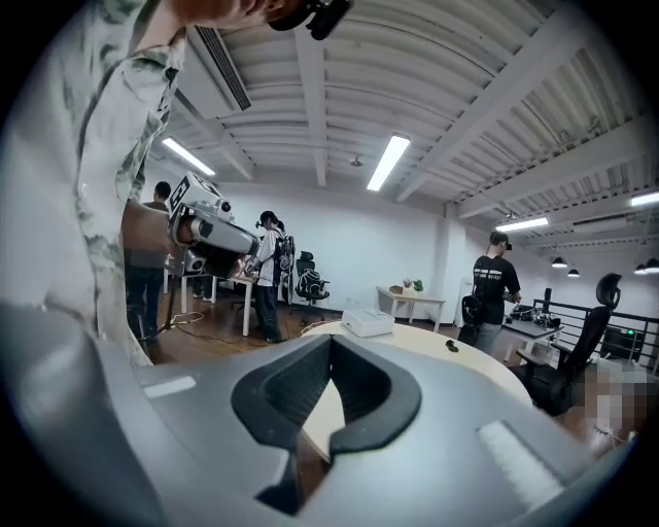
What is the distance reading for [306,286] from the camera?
2.804 metres

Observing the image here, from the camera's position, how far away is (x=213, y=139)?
1756 millimetres

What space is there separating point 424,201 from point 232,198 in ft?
15.462

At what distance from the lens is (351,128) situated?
5.855 feet

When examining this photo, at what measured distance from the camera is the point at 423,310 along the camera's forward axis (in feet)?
10.951

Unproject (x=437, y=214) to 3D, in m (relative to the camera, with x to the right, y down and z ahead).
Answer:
(2.554, -1.134, 3.275)

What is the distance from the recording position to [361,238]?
130.72 inches

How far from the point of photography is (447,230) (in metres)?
3.164

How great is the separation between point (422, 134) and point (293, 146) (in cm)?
210.3

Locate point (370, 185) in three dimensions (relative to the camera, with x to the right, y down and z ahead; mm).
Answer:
(606, -1200, 2288)

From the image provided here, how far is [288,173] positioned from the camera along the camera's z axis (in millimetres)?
3226

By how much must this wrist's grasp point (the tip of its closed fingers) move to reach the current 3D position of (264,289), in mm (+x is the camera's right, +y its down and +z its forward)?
(-810, 291, 1658)

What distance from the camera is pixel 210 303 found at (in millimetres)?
2450

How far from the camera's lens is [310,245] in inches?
130.57

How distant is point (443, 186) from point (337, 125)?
8.157 ft

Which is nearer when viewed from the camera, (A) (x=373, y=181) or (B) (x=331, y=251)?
(A) (x=373, y=181)

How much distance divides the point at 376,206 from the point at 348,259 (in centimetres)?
136.6

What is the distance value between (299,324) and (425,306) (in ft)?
9.646

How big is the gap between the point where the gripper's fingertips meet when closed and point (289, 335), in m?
2.282

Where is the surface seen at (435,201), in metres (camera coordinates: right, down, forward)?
(2.528, -1.474, 3.267)

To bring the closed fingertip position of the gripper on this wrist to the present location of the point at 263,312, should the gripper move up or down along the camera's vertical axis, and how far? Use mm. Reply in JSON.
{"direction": "down", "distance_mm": 577}

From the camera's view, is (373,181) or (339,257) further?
(339,257)

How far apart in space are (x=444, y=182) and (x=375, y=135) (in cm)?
179.8

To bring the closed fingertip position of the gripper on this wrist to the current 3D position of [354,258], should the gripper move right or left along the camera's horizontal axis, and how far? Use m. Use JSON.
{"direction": "right", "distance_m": 0.498}

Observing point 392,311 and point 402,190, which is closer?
point 392,311
